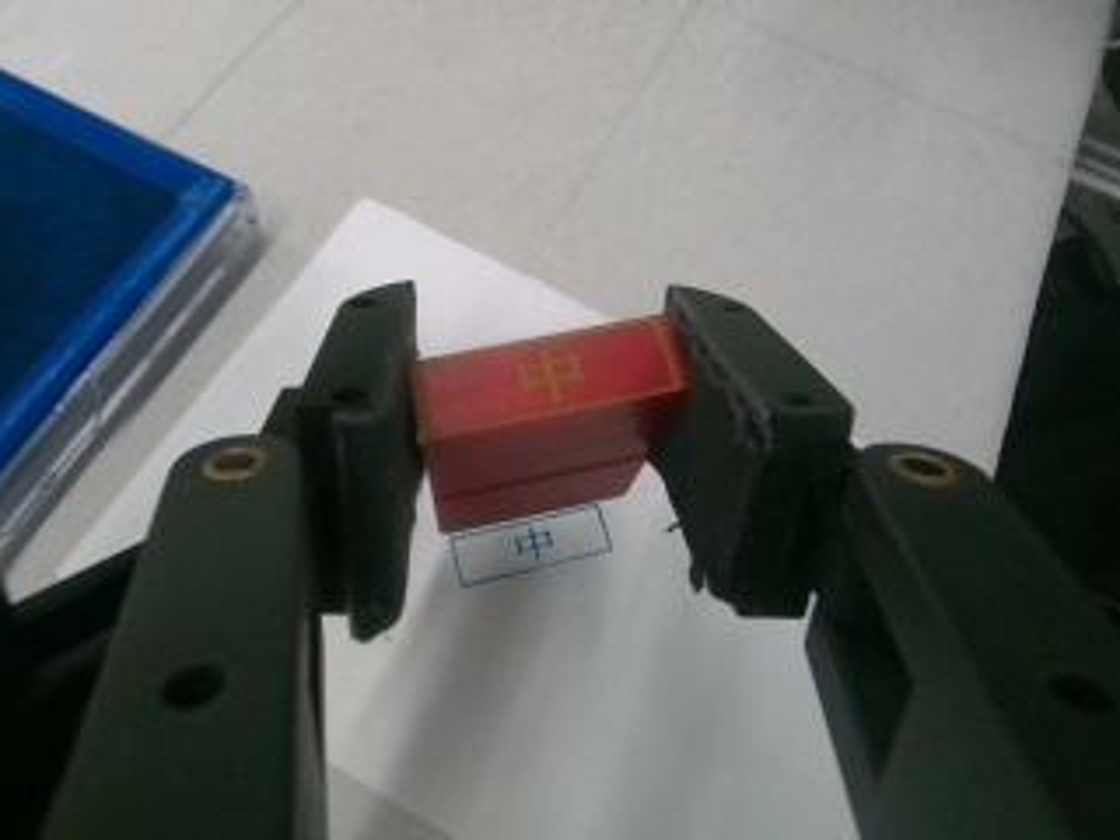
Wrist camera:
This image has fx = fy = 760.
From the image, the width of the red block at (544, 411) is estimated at 1.4 inches.
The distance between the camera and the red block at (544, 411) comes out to 3.8 inches.
